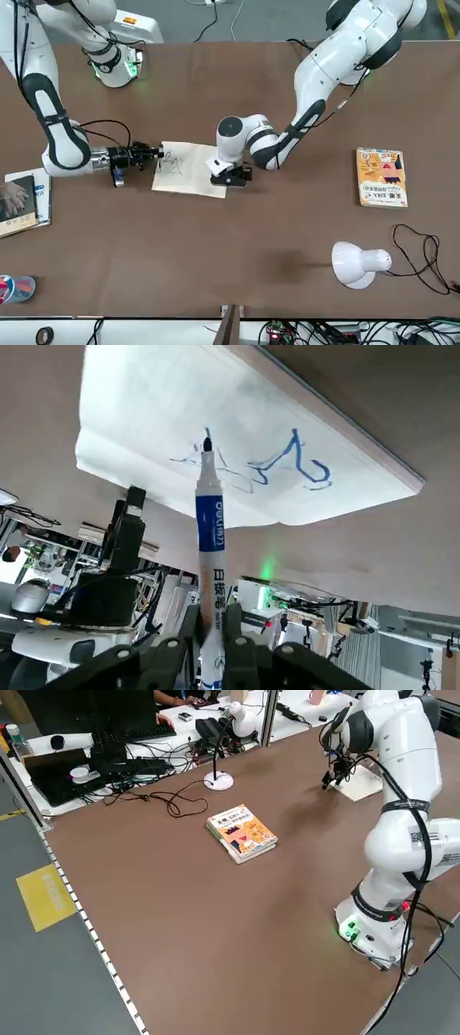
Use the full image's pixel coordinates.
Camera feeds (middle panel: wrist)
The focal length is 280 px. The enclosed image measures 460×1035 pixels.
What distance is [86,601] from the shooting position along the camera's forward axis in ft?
1.044

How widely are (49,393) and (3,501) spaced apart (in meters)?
0.677

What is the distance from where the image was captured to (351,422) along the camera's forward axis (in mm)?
150

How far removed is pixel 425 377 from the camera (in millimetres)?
116

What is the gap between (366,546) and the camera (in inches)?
13.21

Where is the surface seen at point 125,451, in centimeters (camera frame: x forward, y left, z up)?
(23.8, 9.0, 5.8)

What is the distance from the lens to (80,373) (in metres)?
0.176

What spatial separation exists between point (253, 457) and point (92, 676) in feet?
0.493

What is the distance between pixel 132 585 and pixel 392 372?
0.336 meters

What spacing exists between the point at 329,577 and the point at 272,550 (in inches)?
6.88

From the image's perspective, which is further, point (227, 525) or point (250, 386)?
point (227, 525)

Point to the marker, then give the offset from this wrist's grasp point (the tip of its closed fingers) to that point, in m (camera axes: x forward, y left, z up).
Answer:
[211,553], offset (-0.019, 0.001, 0.037)

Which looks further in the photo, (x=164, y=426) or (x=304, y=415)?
(x=164, y=426)

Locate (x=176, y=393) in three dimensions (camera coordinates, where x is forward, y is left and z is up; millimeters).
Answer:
(153, 30, 69)

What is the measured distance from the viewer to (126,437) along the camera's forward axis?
214mm

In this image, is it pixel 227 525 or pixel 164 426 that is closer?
pixel 164 426

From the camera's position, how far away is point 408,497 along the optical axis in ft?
0.679

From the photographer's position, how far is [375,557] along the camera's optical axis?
0.361m
